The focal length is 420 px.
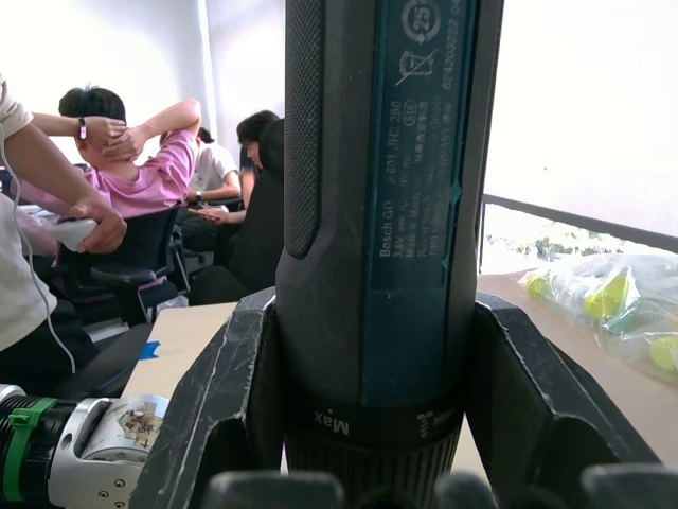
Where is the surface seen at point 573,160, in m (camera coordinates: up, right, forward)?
(0.206, 0.525, 0.930)

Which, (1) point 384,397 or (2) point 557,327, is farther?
(2) point 557,327

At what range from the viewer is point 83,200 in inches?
28.89

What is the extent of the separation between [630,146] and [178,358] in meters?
0.872

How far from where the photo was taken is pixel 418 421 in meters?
0.071

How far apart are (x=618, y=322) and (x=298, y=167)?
487 millimetres

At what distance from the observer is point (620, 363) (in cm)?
39.8

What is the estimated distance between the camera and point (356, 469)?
0.074m

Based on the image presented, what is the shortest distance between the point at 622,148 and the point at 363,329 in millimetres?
951

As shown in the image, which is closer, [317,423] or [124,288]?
[317,423]

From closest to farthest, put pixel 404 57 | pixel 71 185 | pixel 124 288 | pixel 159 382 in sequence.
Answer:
pixel 404 57, pixel 159 382, pixel 71 185, pixel 124 288

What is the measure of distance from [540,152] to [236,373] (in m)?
1.127

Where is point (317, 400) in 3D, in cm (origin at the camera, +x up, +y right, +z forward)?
(-2.5, -0.4, 7.2)

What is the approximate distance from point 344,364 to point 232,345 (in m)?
0.018

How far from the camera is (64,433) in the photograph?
0.810 ft

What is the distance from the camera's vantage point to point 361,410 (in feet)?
0.228

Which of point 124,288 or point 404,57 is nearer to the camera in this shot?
point 404,57

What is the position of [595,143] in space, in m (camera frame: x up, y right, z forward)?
(0.228, 0.536, 0.866)

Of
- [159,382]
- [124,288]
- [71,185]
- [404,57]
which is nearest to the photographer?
[404,57]

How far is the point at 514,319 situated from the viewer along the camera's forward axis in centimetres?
7.1

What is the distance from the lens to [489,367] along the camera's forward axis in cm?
7.0

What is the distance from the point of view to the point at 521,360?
6.2 cm
